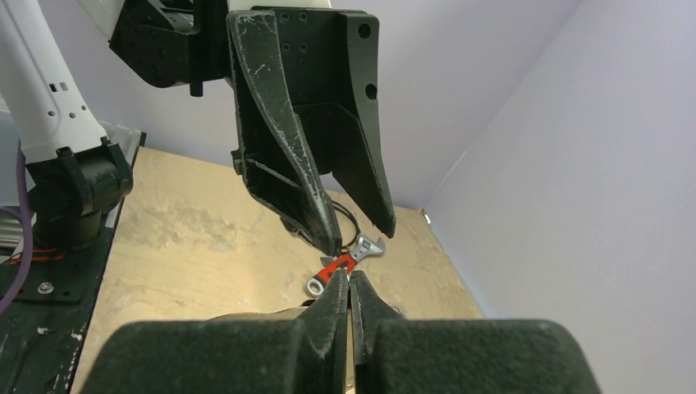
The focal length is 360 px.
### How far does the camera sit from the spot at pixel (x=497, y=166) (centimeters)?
It's roughly 86.9 cm from the lens.

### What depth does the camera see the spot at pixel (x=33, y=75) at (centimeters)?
About 34.3 cm.

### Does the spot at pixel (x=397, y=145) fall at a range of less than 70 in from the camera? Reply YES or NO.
YES.

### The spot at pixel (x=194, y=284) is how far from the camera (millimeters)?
That's 506 mm.

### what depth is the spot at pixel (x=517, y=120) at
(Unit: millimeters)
Somewhere near 851 mm.

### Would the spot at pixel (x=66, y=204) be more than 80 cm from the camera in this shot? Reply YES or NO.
NO.

